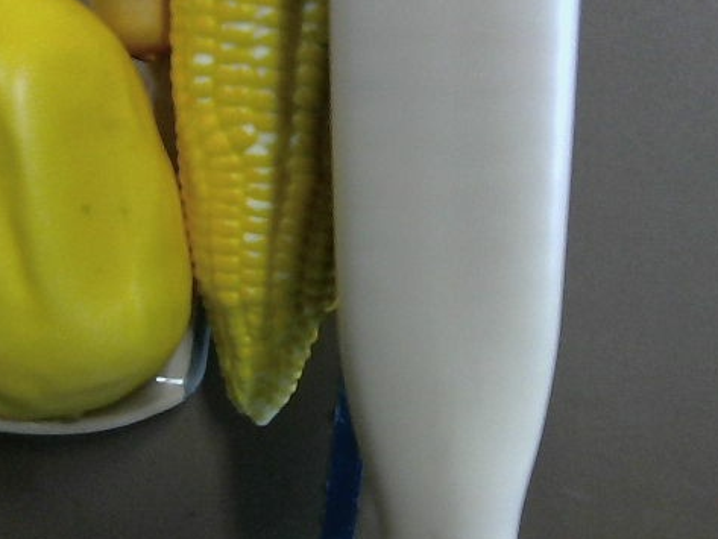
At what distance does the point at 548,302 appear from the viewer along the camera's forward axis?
10.4 centimetres

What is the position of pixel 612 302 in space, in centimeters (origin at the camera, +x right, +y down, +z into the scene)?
(7.2, 0.9, 19.7)

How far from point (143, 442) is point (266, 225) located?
97mm

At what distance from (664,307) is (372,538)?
0.358 feet

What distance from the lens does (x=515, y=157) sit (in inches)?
3.85

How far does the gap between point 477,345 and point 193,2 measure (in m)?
0.079

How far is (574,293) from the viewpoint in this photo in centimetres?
19.7

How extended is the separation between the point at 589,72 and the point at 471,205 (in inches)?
4.31

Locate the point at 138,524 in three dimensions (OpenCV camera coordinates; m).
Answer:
(-0.065, 0.076, 0.207)

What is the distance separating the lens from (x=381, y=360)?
0.100 meters

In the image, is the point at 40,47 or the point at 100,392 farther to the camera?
the point at 100,392

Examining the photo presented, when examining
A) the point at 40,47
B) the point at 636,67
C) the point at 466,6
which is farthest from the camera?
the point at 636,67

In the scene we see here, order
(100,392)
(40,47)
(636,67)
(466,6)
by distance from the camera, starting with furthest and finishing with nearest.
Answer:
(636,67), (100,392), (40,47), (466,6)

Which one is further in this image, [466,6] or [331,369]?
[331,369]

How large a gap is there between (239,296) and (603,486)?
130mm

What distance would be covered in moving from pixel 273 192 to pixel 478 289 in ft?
0.175

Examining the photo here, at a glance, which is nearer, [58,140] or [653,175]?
[58,140]

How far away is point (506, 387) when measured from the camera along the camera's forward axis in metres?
0.101

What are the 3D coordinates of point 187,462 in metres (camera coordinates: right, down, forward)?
(-0.050, 0.056, 0.204)

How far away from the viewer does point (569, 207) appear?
193 mm

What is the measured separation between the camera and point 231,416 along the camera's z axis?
0.662ft

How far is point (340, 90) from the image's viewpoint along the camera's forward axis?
0.326 feet

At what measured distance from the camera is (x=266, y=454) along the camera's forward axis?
0.204 metres
